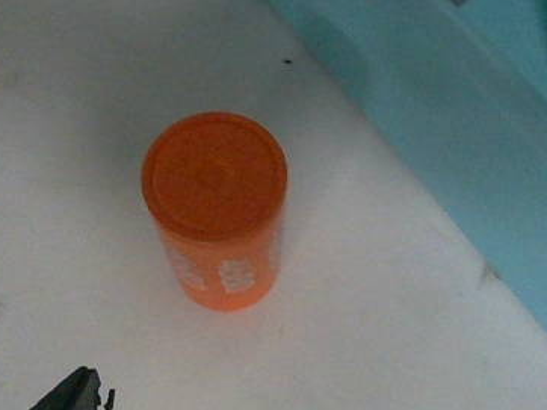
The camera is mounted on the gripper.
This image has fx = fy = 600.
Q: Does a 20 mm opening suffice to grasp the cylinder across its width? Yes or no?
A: no
